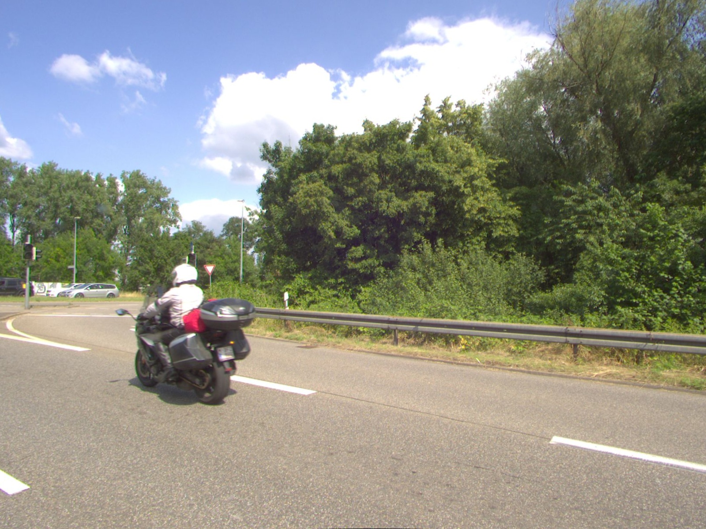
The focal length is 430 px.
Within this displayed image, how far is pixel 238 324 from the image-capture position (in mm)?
4872

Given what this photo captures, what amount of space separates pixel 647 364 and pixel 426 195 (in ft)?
44.5

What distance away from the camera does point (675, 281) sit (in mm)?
10045

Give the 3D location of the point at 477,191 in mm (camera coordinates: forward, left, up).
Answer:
(22791, -6604, 3732)

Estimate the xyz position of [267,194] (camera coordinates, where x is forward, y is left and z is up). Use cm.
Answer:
(3118, 603, 478)

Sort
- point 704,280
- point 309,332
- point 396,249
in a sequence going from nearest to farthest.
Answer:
1. point 704,280
2. point 309,332
3. point 396,249

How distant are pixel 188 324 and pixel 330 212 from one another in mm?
16225

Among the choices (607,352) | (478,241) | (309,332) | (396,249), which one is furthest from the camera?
(396,249)

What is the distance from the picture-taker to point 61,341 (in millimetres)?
10393

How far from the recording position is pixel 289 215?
2786 cm

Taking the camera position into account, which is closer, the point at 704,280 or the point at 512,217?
the point at 704,280

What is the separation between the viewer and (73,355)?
8.63 meters

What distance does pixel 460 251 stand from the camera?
77.1 feet

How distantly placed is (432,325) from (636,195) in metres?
14.8

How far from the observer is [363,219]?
73.5 ft

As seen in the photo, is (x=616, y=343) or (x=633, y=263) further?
(x=633, y=263)

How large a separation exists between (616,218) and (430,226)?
970 cm

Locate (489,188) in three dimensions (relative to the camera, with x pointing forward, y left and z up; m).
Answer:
(22.65, -7.19, 3.89)

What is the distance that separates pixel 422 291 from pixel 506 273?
26.6ft

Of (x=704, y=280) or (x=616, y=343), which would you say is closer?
(x=616, y=343)

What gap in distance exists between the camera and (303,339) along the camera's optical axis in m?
11.7

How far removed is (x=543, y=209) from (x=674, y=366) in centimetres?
2064

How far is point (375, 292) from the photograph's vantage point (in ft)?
62.0
